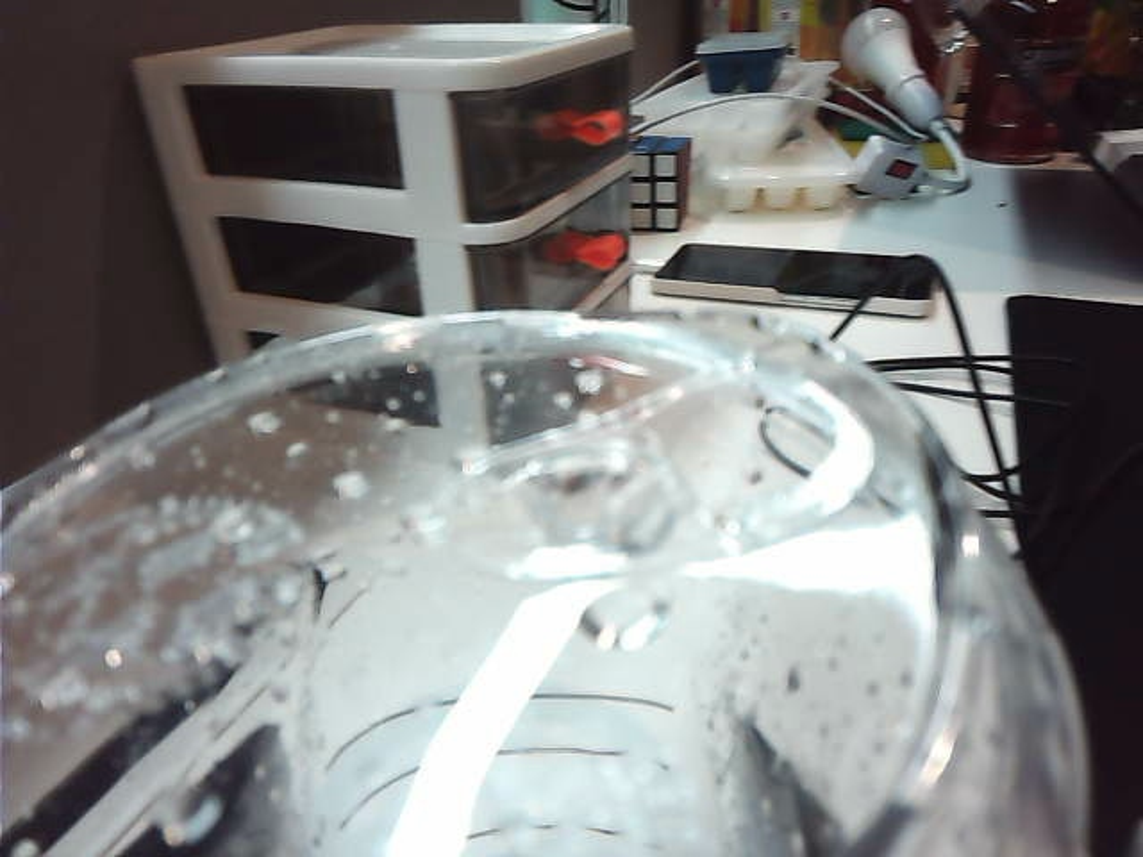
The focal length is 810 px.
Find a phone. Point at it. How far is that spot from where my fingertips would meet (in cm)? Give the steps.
Where the fingertips would meet: pixel (507, 755), depth ≈ 9.5 cm
Phone: pixel (720, 272), depth ≈ 50.8 cm
Forward = object depth − fingertip depth = 50.8 − 9.5 = 41.3 cm
Right of the fingertips ≈ 9.3 cm
Down from the fingertips ≈ -13.7 cm
Straight-line distance = √(forward² + right² + down²) = √(41.3² + 9.3² + (-13.7)²) = 44.5 cm
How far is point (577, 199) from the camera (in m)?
0.32
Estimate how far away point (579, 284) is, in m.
0.34
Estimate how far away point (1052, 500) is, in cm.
29.7
